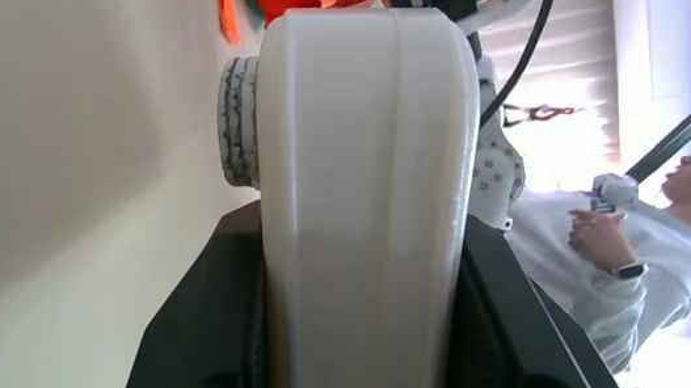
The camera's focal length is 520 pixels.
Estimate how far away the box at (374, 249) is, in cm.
6.6
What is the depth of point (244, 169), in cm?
7.4
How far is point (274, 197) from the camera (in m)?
0.06
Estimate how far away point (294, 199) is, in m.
0.06
